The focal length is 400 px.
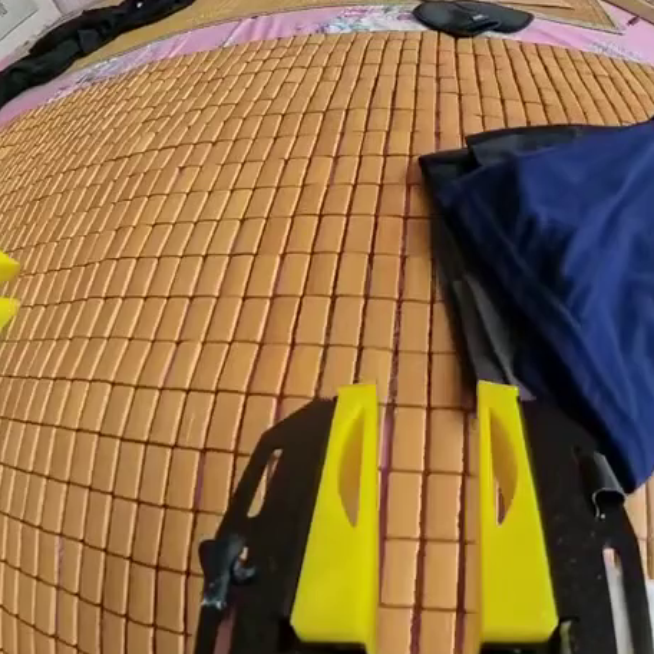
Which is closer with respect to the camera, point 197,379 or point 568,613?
point 568,613

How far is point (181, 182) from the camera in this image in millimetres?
388

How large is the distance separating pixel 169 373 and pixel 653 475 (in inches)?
13.09

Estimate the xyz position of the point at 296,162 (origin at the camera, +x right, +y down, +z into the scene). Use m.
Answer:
(-0.033, -0.152, 0.367)

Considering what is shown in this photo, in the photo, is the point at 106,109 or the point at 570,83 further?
the point at 106,109

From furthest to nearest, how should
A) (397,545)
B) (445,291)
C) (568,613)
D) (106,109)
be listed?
(106,109) → (445,291) → (397,545) → (568,613)

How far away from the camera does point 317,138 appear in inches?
15.12

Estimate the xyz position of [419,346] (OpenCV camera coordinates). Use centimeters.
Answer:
(5.9, 1.2, 25.6)

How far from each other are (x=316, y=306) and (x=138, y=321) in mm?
149

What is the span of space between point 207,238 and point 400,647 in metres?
0.329

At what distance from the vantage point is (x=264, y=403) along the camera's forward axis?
0.259 meters

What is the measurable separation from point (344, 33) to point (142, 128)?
29.6cm

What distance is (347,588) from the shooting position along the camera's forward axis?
0.196 feet

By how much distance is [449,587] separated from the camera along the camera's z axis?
182 millimetres

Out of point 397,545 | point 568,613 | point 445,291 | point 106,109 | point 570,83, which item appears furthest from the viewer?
point 106,109

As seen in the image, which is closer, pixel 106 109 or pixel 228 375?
pixel 228 375

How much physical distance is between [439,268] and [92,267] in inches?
12.43

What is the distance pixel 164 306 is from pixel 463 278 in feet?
0.759

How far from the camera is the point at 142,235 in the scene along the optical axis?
36.3 centimetres

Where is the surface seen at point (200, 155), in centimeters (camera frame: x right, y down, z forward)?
(-13.7, -17.7, 40.4)

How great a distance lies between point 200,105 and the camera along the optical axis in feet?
1.513

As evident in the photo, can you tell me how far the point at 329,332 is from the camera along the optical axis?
277mm

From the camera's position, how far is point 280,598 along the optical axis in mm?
60
